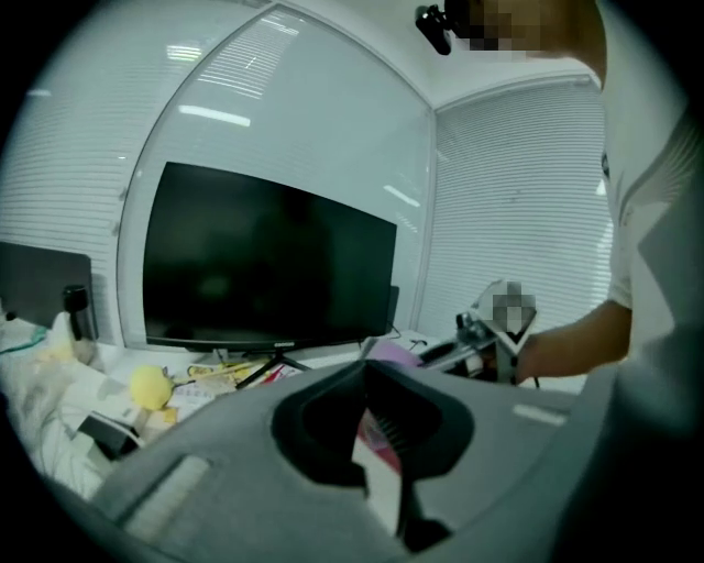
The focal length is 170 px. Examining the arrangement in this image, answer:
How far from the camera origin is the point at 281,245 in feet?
1.128

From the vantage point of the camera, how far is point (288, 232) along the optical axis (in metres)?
0.350

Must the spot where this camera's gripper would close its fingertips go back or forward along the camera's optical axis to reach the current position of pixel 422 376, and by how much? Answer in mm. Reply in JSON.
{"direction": "back", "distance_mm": 31}

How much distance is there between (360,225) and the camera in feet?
1.497

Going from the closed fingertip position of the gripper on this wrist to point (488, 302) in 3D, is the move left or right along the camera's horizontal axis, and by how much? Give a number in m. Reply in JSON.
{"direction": "right", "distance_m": 0.146}

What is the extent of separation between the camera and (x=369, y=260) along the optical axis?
487 mm

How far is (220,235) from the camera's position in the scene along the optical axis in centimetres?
26.9

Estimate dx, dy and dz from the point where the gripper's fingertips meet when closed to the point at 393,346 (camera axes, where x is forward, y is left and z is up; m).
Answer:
(0.109, -0.041, -0.039)

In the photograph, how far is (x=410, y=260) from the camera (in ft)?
3.011

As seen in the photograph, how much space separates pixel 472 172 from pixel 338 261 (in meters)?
0.976

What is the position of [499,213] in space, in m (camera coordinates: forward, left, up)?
(0.658, -0.720, 0.339)

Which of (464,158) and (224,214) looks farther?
(464,158)

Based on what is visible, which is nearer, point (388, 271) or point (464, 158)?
point (388, 271)

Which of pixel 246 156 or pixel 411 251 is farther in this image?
pixel 411 251

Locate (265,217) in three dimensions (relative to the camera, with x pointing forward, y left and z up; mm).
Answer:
(317, 198, 136)

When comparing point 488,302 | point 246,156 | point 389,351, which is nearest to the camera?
point 488,302

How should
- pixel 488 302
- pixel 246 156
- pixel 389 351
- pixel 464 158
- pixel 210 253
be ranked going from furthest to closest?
pixel 464 158
pixel 246 156
pixel 210 253
pixel 389 351
pixel 488 302

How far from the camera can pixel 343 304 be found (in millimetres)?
456

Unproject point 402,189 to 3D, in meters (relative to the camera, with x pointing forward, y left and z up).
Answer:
(0.805, -0.234, 0.485)

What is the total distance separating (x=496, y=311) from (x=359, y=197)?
654 millimetres

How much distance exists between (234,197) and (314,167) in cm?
35.6

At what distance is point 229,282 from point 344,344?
0.511 metres

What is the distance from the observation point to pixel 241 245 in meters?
0.296

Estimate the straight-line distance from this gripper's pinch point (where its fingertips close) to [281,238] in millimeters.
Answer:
328

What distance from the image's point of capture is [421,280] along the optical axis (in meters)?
0.971

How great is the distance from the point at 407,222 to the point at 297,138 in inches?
25.78

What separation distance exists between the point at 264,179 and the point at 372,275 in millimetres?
379
